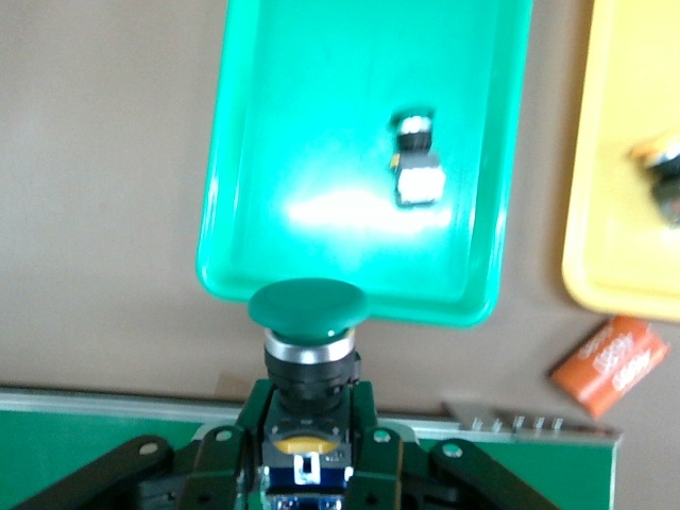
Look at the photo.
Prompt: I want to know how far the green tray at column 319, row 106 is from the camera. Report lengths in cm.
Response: about 36.4 centimeters

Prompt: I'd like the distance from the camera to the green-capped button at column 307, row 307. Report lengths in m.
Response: about 0.131 meters

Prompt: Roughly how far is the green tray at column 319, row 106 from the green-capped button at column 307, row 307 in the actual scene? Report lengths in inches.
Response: about 10.9 inches

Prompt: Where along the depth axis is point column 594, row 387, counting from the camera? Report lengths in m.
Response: about 0.325 meters

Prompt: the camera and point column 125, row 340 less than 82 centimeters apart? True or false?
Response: true

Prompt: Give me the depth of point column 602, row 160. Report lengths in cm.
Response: about 35.8 centimeters

